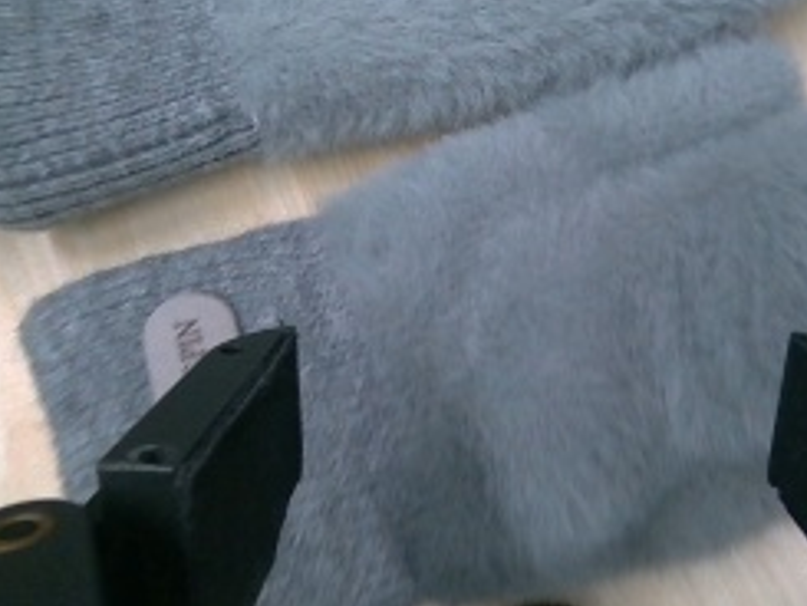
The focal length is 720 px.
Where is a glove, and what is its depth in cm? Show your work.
Pixel: (548, 294)
Edges: (542, 108), (686, 556)
Span in the image = sqrt((686 - 542)^2 + (556 - 108)^2) = 471 px
Actual span: about 10.0 cm
Depth = focal length * actual span / span in the image = 720 * 10.0 / 471 = 15.3 cm
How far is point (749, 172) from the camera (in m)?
0.147
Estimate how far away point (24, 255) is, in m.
0.166
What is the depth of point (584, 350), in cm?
14.0
